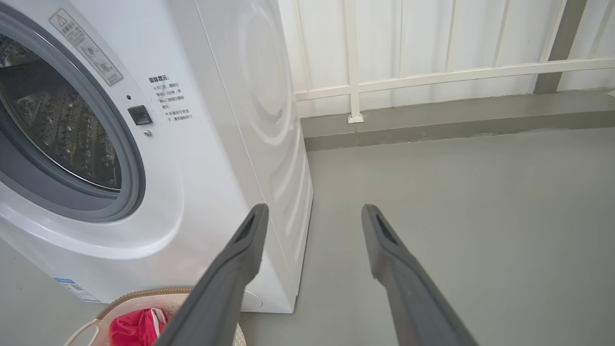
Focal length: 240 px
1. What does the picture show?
A gripper's two grey fingers reach over a grey floor beside an open white front-loading machine, with a basket holding something red below it and a white railing behind.
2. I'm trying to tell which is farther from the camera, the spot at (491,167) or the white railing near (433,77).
the white railing near (433,77)
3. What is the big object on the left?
A washing machine
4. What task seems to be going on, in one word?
Laundry
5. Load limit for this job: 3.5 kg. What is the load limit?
3.5 kg
